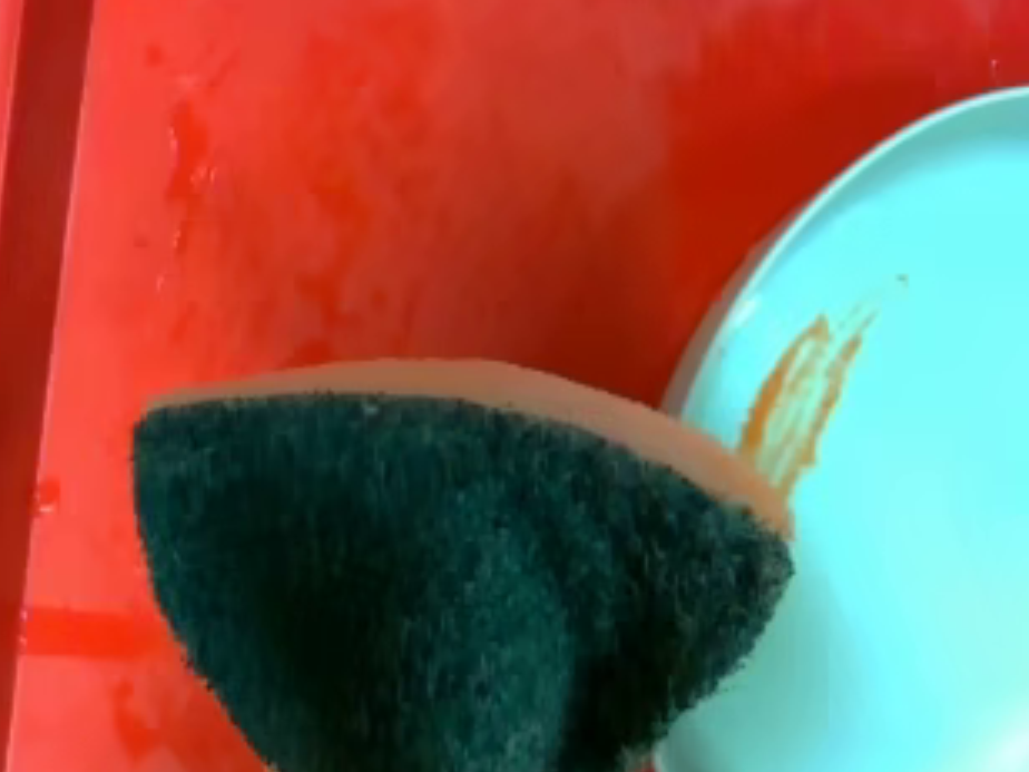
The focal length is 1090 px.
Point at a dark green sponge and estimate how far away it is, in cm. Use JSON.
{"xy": [462, 593], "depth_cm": 8.2}
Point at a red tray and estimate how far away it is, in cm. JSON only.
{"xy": [419, 111], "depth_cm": 18.3}
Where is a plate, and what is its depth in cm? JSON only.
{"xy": [997, 355], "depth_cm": 23.6}
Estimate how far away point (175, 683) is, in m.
0.186
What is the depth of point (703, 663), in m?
0.086
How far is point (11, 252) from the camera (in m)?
0.156
